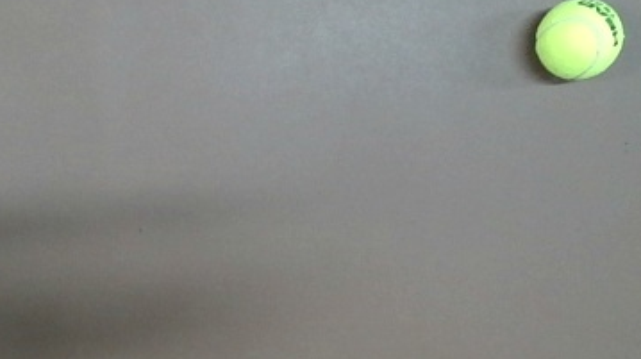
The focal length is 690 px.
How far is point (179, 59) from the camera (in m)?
0.614
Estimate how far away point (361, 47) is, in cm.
60.9
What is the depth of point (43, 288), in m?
0.652
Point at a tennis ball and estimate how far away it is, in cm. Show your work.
Pixel: (579, 31)
Edge pixels: (552, 11), (607, 66)
Apparent size = √((607 - 552)² + (66 - 11)²) = 78 px
Physical size ≈ 6.3 cm
Depth = focal length · physical size / apparent size = 690 · 6.3 / 78 = 55.7 cm
